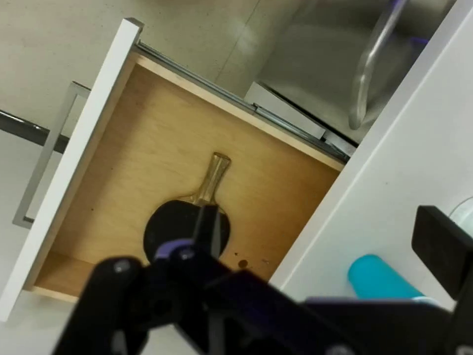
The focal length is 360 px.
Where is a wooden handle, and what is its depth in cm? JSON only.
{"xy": [219, 163], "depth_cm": 60.9}
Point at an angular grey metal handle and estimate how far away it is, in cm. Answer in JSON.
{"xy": [77, 90], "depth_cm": 48.8}
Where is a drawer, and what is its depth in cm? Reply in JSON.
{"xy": [158, 121], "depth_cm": 58.1}
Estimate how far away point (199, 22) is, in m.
1.176
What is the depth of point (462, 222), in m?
0.560
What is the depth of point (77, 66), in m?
1.167
